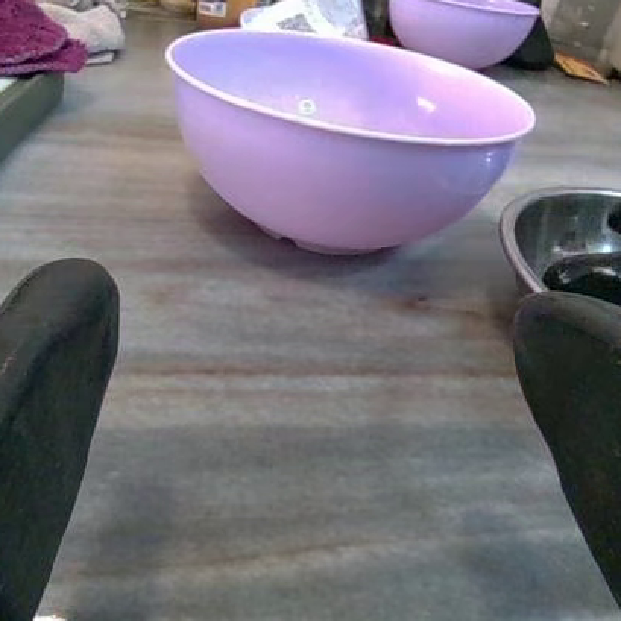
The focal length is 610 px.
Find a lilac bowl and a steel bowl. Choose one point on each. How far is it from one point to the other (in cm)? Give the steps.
Lilac bowl: at (351, 145), depth ~ 17.7 cm
Steel bowl: at (553, 223), depth ~ 24.7 cm
Offset across the image ~ 9.2 cm
Depth offset = 24.7 - 17.7 = 7.0 cm
Distance = sqrt(offset across the image**2 + depth offset**2) = sqrt(9.2**2 + 7.0**2) = 11.6 cm
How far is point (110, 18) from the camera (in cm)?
44.1
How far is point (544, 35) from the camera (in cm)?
61.3
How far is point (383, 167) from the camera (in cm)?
18.3
